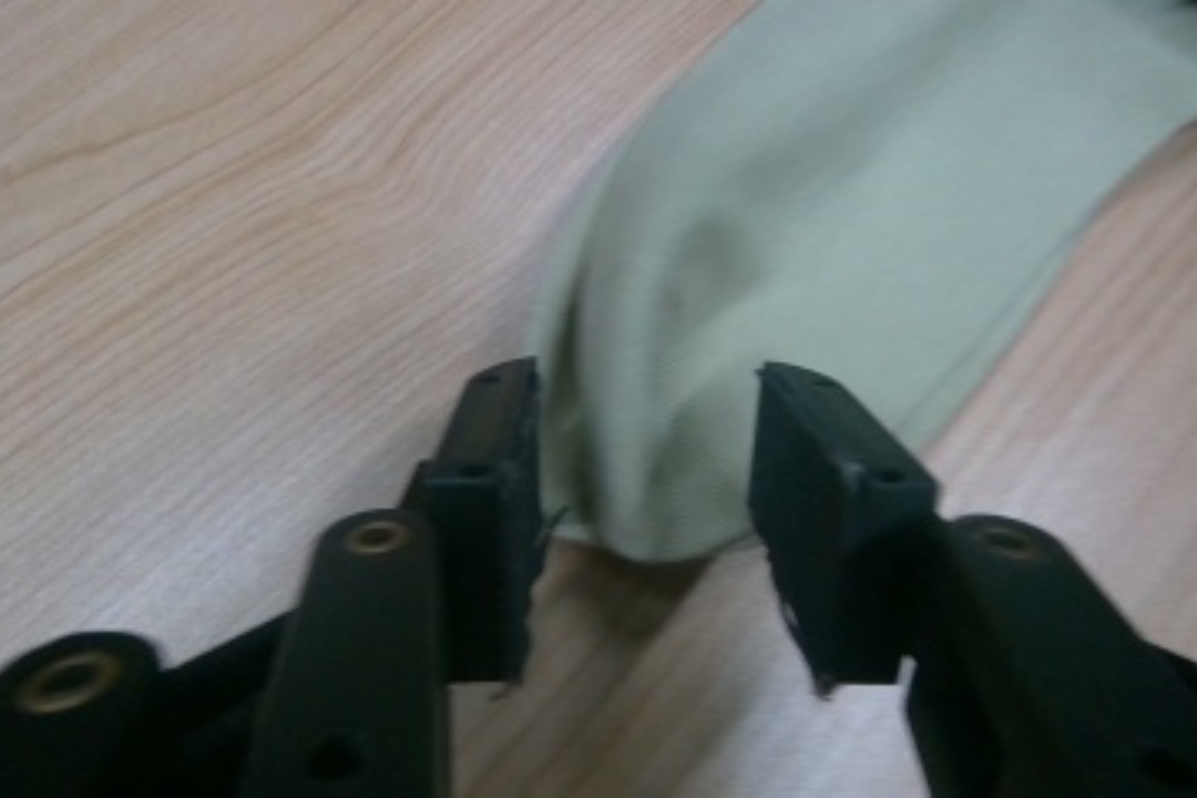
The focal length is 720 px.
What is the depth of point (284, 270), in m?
0.131
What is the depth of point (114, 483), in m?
0.117
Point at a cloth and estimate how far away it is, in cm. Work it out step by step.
Position in the image: (822, 224)
Endpoints: (700, 67), (995, 355)
Apparent span = sqrt((995 - 700)^2 + (355 - 67)^2) = 412 px
Real span ≈ 7.4 cm
Depth = focal length * real span / apparent span = 720 * 7.4 / 412 = 12.9 cm
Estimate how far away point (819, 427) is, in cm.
8.0
